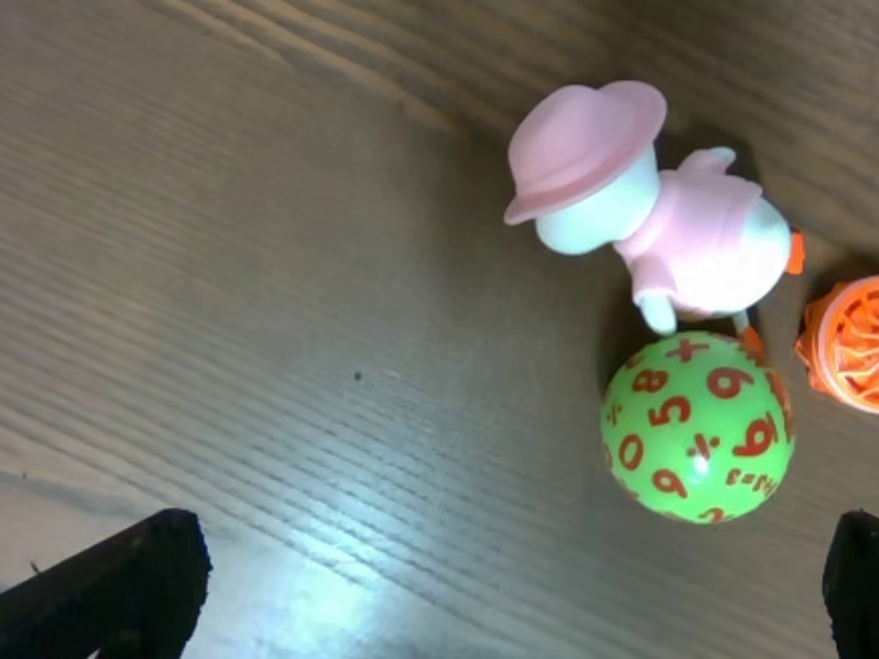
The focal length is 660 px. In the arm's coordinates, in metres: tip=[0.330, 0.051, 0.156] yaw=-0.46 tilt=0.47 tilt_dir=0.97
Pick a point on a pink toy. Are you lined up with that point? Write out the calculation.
Pink toy: pixel (708, 246)
Spot straight below the gripper: (471, 403)
Offset right in the picture: about 0.079 m
Offset up in the picture: about 0.059 m
Picture right, in the arm's axes = (cos(yaw), sin(yaw)) = (cos(-0.46), sin(-0.46)) = (0.896, -0.444)
Picture up, in the arm's axes = (-sin(yaw), cos(yaw)) = (0.444, 0.896)
Move = offset right * picture right + offset up * picture up = 0.079 * (0.896, -0.444) + 0.059 * (0.444, 0.896) = (0.097, 0.018) m
Goal = tip + move = (0.330, 0.051) + (0.097, 0.018) = (0.427, 0.069) m
Length of the move = sqrt(0.097^2 + 0.018^2) = 0.099 m
Lined up (within 0.02 m)? 0.099 >= 0.02, so no
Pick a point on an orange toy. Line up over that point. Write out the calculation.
Orange toy: pixel (873, 345)
Spot straight below the gripper: (471, 403)
Offset right in the picture: about 0.149 m
Offset up in the picture: about 0.026 m
Picture right, in the arm's axes = (cos(yaw), sin(yaw)) = (cos(-0.46), sin(-0.46)) = (0.896, -0.444)
Picture up, in the arm's axes = (-sin(yaw), cos(yaw)) = (0.444, 0.896)
Move = offset right * picture right + offset up * picture up = 0.149 * (0.896, -0.444) + 0.026 * (0.444, 0.896) = (0.145, -0.043) m
Goal = tip + move = (0.330, 0.051) + (0.145, -0.043) = (0.475, 0.008) m
Length of the move = sqrt(0.145^2 + (-0.043)^2) = 0.151 m
Lined up before moving (within 0.02 m)? 0.151 >= 0.02, so no
